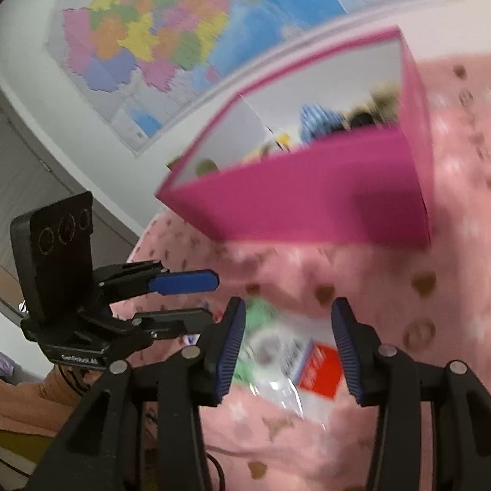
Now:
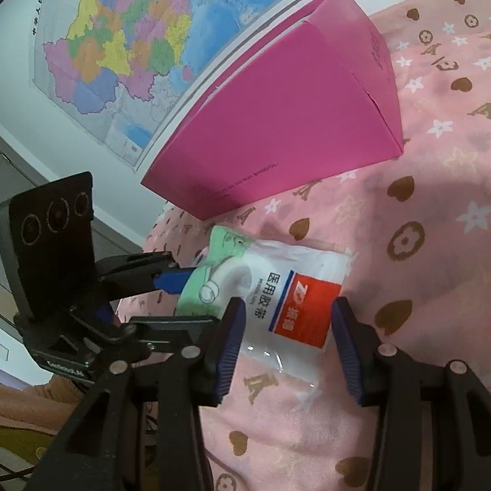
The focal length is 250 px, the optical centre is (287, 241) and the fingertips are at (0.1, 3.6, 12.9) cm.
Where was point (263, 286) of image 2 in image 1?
[288, 350]
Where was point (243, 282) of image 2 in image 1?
[270, 345]
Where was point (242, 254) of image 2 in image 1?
[268, 318]
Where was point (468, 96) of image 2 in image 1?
out of view
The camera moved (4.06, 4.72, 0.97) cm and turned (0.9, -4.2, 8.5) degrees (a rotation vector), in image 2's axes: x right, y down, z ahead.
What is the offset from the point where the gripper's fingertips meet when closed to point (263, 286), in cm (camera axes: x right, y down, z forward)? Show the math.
Same point in image 1: (288, 350)
Lens distortion: too large to triangulate
Estimated depth ≈ 13.4 cm
Right of the camera = (x - centre x) × depth / focal length = (263 - 287) × 13.4 / 250 = -1.3 cm
Down from the camera = (y - centre y) × depth / focal length = (286 - 241) × 13.4 / 250 = 2.4 cm
From the fingertips = (right, down, depth) - fingertips = (-1.3, 2.4, 13.4) - (0.1, 3.6, 12.9) = (-1.4, -1.2, 0.5) cm
If I closed now, would that point be between the fingertips? maybe
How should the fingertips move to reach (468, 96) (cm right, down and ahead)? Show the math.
Same point in image 1: out of view, so can't triangulate
Estimated depth ≈ 12.1 cm
Right of the camera ≈ 13.0 cm
Down from the camera ≈ -10.5 cm
From the fingertips = (right, down, depth) - fingertips = (13.0, -10.5, 12.1) - (0.1, 3.6, 12.9) = (12.9, -14.1, -0.8) cm
If I closed now, would that point be between the fingertips? no
